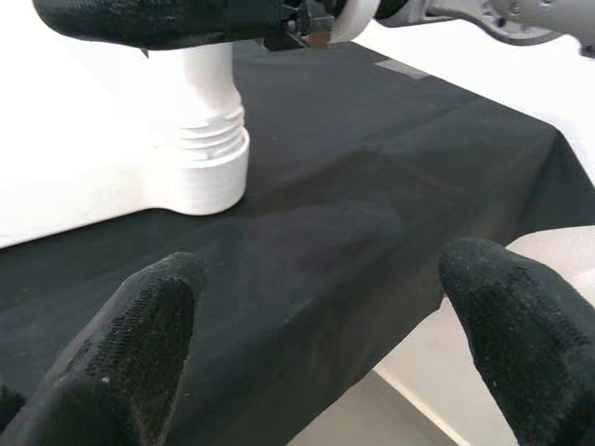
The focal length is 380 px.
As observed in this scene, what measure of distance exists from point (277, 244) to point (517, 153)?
309 mm

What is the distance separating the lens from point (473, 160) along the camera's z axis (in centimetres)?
38.8

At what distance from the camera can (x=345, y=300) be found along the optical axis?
0.251 metres

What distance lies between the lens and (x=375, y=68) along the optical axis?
552 mm

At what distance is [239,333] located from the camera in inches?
7.92

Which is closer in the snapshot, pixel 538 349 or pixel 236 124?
pixel 538 349

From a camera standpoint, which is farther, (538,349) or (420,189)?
(420,189)

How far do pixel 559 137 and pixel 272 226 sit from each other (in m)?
0.402

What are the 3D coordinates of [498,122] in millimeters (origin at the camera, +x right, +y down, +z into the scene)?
(239, -121, 455)

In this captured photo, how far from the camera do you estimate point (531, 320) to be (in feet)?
0.226

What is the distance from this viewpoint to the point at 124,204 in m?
0.240

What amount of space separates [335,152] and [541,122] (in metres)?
0.295

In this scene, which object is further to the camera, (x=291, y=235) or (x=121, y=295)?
(x=291, y=235)

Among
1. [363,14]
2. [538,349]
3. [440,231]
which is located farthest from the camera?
[440,231]

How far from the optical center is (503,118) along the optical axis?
0.463 m

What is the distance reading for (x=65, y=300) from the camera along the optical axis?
0.196 metres

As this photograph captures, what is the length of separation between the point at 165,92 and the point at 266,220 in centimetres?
10.5

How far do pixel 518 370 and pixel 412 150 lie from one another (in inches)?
13.21

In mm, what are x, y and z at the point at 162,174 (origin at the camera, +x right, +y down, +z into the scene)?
(-86, -30, 235)

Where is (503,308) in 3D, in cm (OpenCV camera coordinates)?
(4.1, 1.7, 7.6)

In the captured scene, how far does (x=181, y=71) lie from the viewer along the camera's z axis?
0.657ft

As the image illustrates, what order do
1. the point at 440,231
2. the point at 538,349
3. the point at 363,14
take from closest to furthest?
the point at 538,349, the point at 363,14, the point at 440,231

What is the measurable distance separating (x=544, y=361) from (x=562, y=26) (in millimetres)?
178
